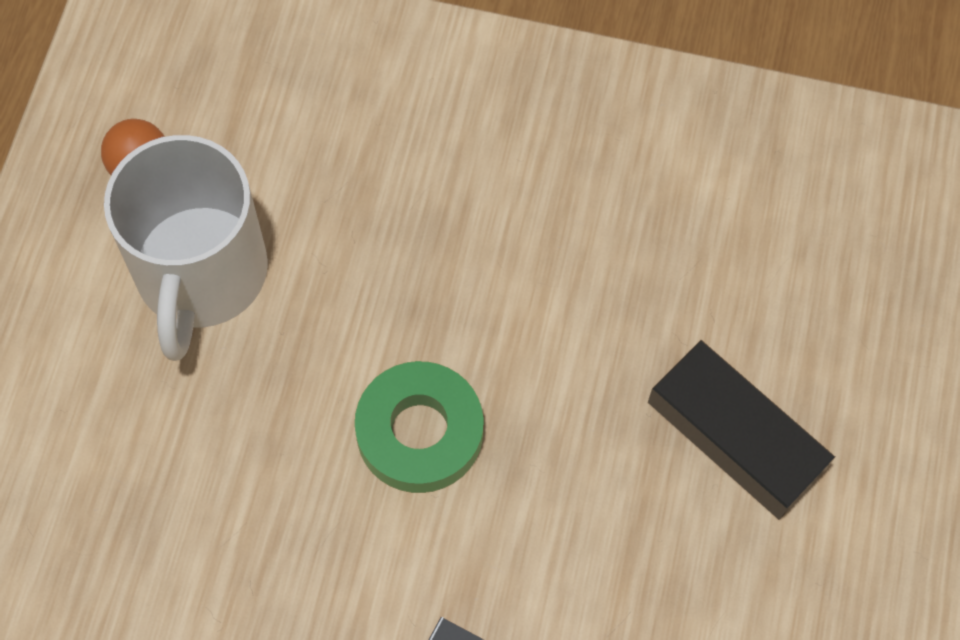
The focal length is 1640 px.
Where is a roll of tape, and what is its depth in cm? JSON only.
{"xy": [412, 392], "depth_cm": 91.8}
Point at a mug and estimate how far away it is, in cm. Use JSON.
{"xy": [186, 220], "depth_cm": 97.3}
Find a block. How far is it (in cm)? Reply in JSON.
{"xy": [740, 429], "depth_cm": 90.4}
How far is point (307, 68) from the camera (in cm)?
101.8
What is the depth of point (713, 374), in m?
0.916
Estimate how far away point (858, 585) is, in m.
0.898
